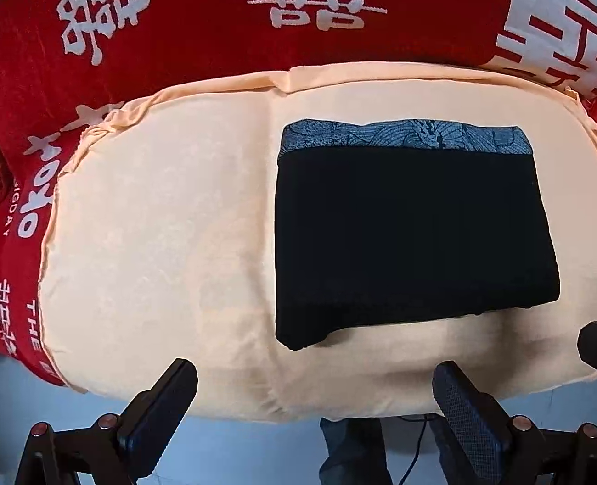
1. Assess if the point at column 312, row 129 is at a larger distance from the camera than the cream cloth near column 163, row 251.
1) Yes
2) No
2)
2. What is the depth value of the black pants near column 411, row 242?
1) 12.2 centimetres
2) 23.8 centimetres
2)
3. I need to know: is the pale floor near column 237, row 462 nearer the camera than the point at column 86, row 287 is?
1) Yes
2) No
2)
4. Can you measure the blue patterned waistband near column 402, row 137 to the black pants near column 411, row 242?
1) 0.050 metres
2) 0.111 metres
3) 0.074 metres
2)
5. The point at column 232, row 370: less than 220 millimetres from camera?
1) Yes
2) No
2)
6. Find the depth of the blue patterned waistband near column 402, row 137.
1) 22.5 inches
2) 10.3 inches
2)
